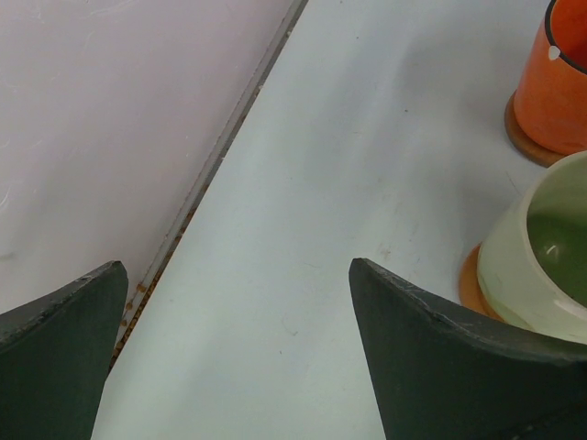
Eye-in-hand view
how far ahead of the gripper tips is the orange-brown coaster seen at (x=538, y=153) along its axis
~13.4 cm.
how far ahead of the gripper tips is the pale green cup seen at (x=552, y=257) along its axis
~6.2 cm.
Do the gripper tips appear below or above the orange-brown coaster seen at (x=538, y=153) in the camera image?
Below.
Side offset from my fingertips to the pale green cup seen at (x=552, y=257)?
20.3 cm right.
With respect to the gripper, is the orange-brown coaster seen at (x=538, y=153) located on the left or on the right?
Right.
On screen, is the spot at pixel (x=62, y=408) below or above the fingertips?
Below.
